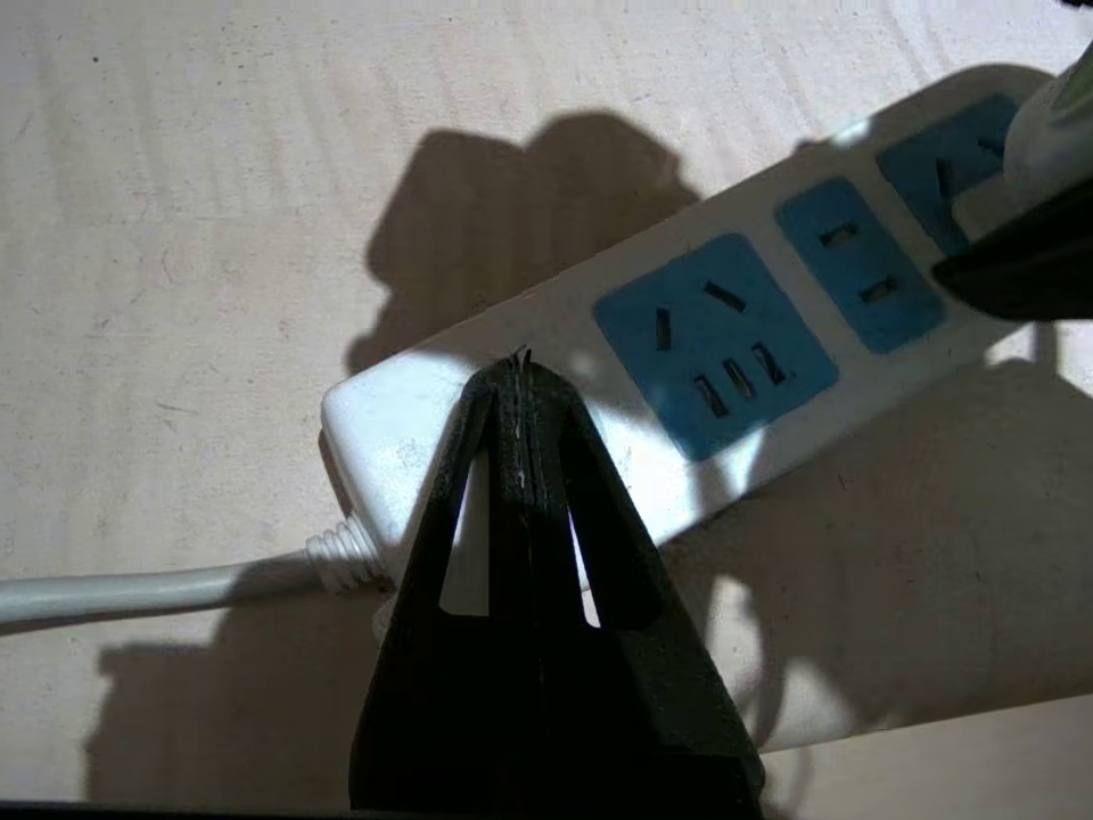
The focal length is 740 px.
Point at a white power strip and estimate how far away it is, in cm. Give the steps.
Pixel: (386, 411)
Edges: (663, 222), (788, 469)
Span in pixels = √((788 - 663)² + (469 - 222)²) = 277 px
True span ≈ 5.0 cm
Distance from the camera = focal length · true span / span in pixels = 740 · 5.0 / 277 = 13.4 cm
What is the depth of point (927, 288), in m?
0.135
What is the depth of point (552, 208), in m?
0.166
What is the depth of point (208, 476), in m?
0.147
